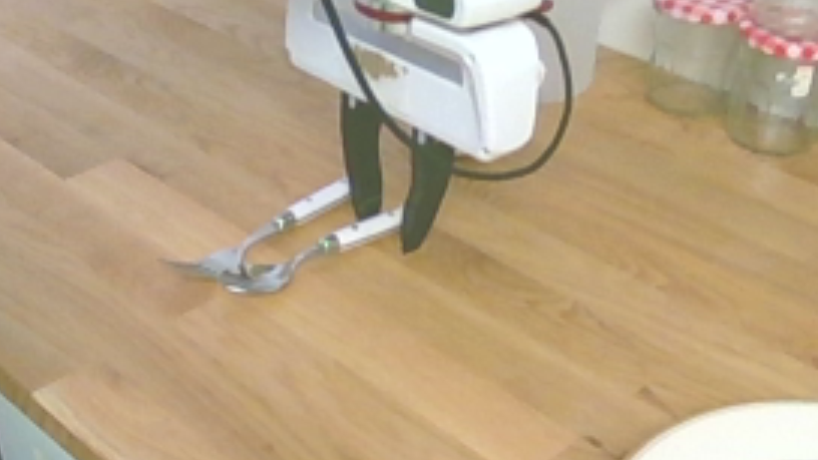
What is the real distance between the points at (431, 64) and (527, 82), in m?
0.060
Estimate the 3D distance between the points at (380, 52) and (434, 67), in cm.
4.6
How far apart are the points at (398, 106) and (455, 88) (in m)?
0.055
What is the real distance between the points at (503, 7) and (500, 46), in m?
0.021
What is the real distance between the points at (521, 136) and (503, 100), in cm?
3.1
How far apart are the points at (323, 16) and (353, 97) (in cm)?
5.5
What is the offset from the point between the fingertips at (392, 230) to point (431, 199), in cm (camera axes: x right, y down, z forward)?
2.5, -1.4, -4.8
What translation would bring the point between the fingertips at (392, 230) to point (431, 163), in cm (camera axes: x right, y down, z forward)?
2.4, -3.4, -7.3
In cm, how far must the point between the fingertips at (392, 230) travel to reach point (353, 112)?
8.5
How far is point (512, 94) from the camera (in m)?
0.675
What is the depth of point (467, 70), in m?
0.672
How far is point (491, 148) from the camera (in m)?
0.685
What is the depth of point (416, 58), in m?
0.708
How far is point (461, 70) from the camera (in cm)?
68.2
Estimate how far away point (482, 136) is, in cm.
68.2
